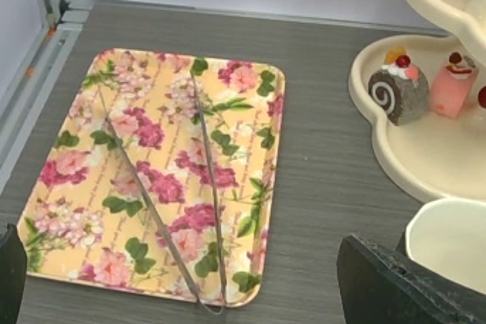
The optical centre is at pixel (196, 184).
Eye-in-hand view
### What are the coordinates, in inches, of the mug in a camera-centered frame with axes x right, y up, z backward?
(7.2, -1.5, -14.6)

